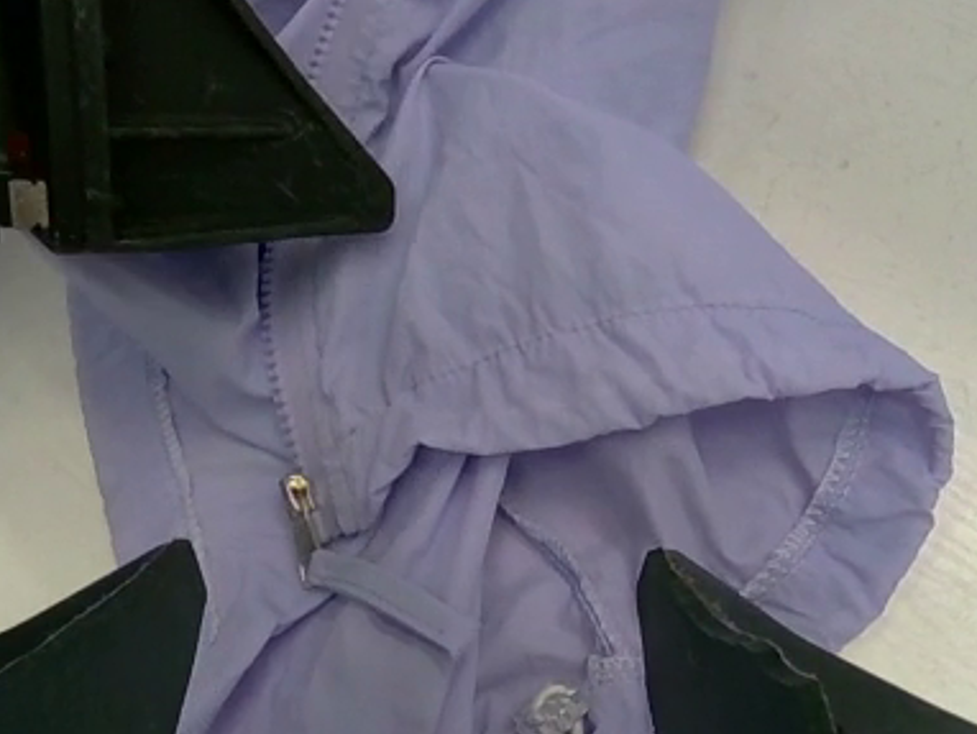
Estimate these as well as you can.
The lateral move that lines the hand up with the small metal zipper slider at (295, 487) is 35 mm to the left.
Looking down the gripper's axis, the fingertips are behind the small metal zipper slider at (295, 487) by 73 mm.
